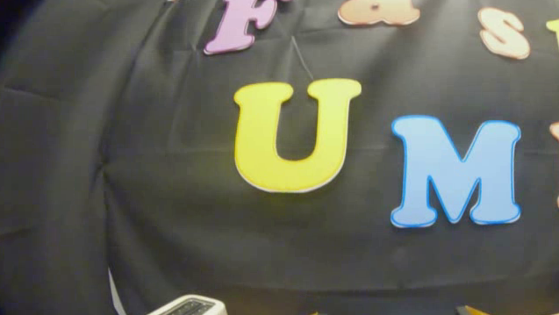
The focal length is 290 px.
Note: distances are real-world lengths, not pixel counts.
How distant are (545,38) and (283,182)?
102.0cm

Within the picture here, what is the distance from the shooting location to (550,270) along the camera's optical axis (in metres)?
0.439

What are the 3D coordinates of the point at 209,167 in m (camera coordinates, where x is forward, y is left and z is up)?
(0.794, 0.205, -0.026)

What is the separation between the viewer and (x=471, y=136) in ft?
1.993

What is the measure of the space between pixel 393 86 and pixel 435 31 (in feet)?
0.862

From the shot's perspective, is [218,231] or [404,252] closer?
[404,252]

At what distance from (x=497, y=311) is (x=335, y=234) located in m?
0.531

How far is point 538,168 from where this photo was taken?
0.513 meters

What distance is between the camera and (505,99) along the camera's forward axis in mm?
583

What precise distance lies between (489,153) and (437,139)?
0.150m

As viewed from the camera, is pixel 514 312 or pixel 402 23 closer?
pixel 514 312

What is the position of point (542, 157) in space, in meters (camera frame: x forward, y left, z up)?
(0.513, -0.697, 0.024)

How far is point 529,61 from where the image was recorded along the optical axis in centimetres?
56.2

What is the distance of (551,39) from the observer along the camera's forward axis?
0.544 meters

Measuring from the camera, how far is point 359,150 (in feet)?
2.240

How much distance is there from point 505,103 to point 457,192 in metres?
0.339

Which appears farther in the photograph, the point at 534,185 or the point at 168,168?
the point at 168,168

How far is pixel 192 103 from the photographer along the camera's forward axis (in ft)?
2.865

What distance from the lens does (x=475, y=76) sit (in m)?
0.617

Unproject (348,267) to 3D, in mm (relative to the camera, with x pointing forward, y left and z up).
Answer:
(644, -161, -314)

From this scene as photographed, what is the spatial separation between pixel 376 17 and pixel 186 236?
941 millimetres
